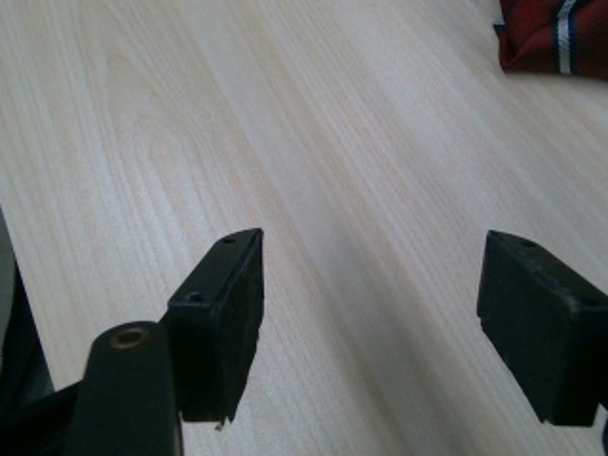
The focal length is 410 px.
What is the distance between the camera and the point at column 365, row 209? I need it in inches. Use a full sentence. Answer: The z-distance from the camera to the point at column 365, row 209 is 6.1 inches.
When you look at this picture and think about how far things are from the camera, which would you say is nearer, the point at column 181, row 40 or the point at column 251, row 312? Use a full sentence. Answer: Looking at the point at column 181, row 40 and the point at column 251, row 312, what sits nearer the lens is the point at column 251, row 312.
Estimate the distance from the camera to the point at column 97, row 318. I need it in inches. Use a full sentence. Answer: From the lens, the point at column 97, row 318 is about 6.4 inches away.
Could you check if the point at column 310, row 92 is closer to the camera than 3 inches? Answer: nope
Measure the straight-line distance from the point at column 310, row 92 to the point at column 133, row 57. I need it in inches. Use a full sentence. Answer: The direct distance between the point at column 310, row 92 and the point at column 133, row 57 works out to 3.3 inches.
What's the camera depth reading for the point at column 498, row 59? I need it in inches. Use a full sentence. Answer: In this image, the depth of the point at column 498, row 59 is roughly 6.3 inches.
